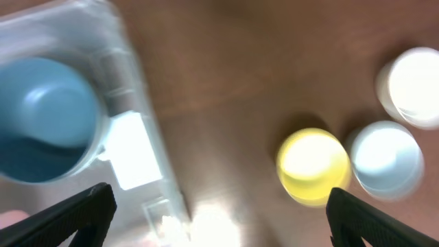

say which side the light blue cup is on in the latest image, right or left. Left
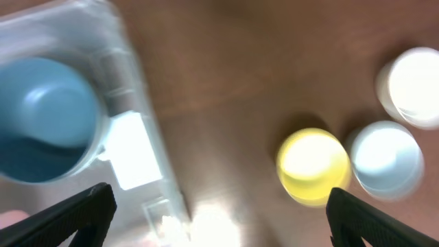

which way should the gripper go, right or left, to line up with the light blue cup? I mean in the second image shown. Left
